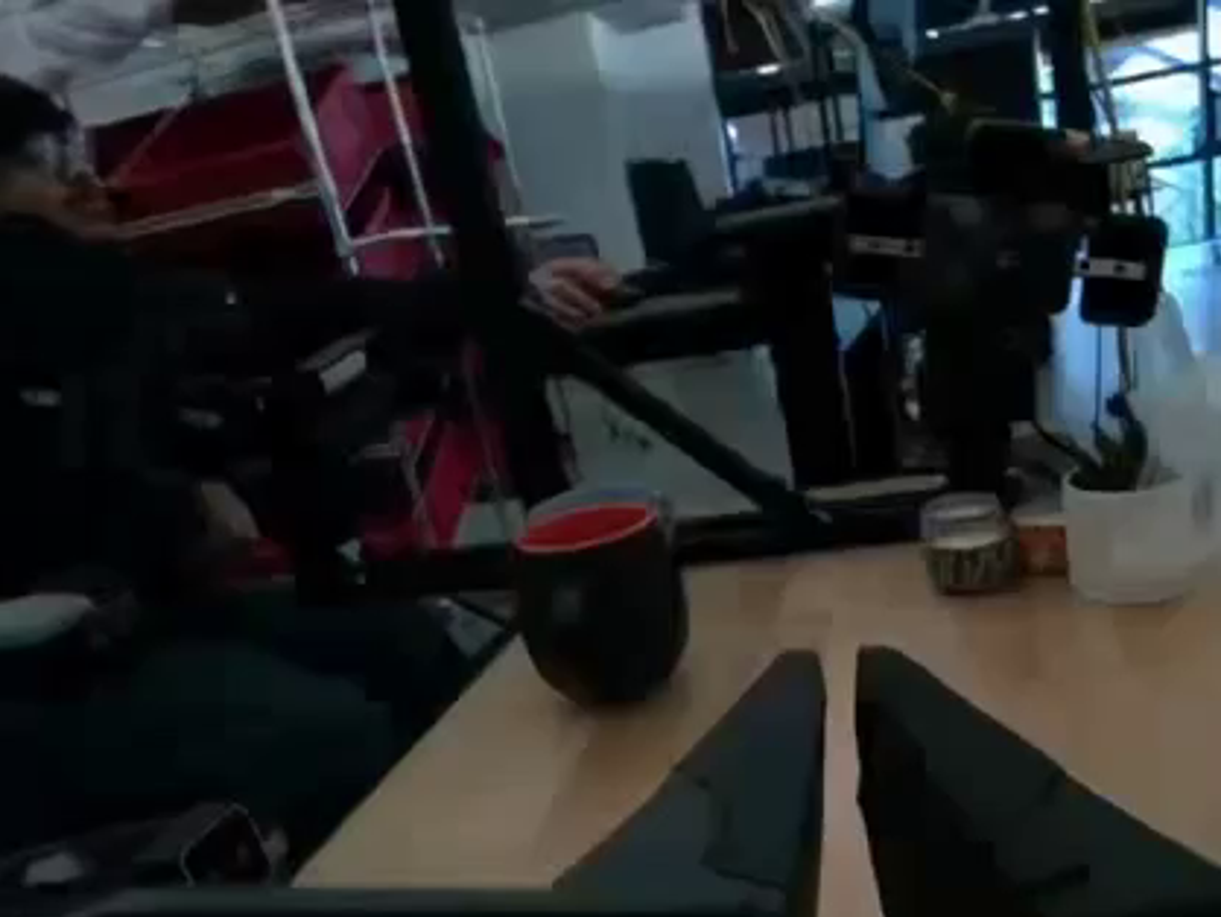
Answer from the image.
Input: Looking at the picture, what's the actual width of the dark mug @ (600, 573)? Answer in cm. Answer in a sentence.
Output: The width of the dark mug @ (600, 573) is 9.9 centimetres.
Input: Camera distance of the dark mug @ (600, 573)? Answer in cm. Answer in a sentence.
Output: From the lens, the dark mug @ (600, 573) is about 55.6 centimetres away.
